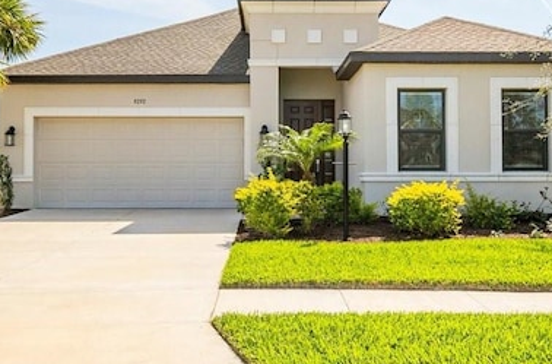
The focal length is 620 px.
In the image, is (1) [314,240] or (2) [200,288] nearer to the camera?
(2) [200,288]

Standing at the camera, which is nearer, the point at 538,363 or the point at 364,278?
the point at 538,363

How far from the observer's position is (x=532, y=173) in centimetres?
1198

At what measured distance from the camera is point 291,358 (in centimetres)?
449

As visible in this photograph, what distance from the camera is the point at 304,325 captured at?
5.35m

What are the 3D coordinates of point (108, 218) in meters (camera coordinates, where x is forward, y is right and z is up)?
(13.44, -3.58, -0.77)

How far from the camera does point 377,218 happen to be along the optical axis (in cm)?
1182

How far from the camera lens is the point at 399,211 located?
406 inches

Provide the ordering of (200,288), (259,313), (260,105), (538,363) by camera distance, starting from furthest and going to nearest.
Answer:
(260,105)
(200,288)
(259,313)
(538,363)

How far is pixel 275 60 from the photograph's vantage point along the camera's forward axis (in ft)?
48.4

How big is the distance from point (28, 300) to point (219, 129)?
374 inches

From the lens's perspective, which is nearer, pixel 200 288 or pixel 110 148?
pixel 200 288

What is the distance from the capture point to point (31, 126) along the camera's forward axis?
15335mm

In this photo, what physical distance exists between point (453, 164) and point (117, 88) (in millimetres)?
8382

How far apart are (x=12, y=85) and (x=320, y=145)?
850cm

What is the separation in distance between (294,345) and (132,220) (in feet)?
29.2

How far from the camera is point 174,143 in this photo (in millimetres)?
15621

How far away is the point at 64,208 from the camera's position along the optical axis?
1562cm

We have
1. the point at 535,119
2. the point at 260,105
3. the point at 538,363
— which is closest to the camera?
the point at 538,363

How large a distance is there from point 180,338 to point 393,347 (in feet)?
5.67

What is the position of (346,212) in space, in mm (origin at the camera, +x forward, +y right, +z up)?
(10050, 1151, -492)

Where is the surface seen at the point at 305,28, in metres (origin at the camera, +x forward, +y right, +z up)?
(14.70, 0.72, 3.70)

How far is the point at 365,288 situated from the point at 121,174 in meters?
10.1
